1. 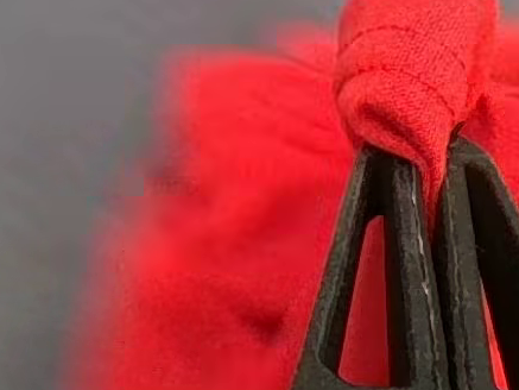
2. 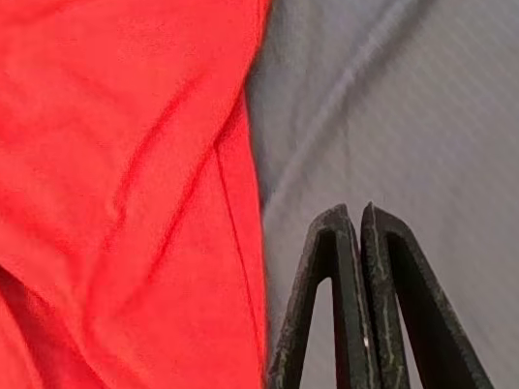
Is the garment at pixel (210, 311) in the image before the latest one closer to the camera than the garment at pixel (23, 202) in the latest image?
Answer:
Yes.
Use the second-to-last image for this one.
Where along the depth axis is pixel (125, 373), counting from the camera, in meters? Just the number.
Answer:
0.196
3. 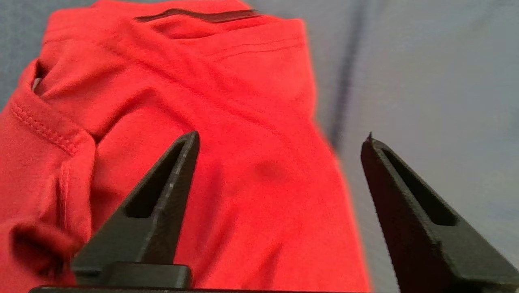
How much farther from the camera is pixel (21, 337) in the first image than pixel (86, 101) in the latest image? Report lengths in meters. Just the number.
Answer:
0.070
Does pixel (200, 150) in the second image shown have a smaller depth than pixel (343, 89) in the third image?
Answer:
No.
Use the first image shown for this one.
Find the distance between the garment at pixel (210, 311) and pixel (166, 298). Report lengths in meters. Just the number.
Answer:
0.012
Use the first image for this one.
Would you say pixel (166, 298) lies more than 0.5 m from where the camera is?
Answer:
No.
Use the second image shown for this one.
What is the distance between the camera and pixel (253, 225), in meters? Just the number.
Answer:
0.338
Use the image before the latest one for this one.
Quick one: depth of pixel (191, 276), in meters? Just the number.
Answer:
0.325
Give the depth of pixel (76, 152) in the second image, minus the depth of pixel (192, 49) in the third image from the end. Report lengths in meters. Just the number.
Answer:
0.135
